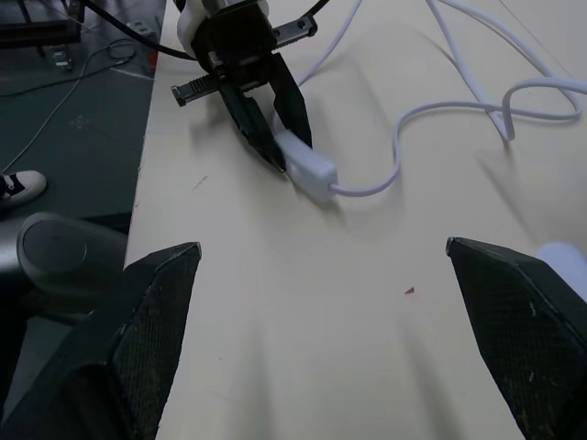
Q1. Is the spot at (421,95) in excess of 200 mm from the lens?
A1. yep

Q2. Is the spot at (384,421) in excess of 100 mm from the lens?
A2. yep

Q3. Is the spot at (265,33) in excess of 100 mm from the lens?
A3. yep

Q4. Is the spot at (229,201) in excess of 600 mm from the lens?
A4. nope

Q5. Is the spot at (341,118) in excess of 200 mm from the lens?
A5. yep

